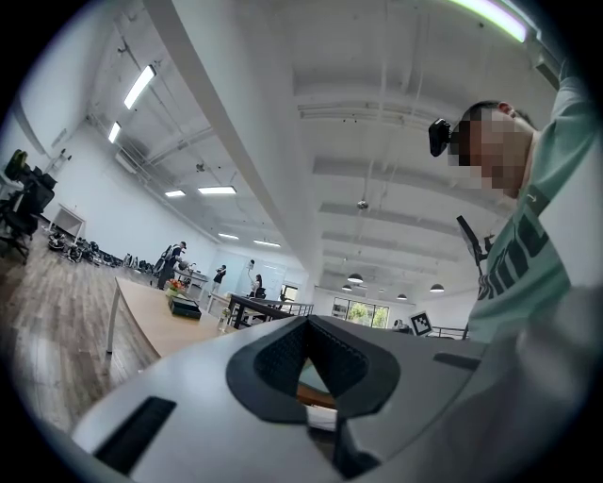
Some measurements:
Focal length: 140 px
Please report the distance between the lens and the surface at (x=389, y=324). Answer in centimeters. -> That's 507.5 cm.
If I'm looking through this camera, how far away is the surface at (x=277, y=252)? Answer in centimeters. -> Somewhere near 641.9 cm.
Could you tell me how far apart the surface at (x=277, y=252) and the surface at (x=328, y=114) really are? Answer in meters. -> Looks like 5.547 m.
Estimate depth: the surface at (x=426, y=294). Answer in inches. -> Estimated at 200.3 in.
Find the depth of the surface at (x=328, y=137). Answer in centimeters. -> It's roughly 205.0 cm from the lens.
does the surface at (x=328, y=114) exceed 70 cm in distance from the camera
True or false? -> true
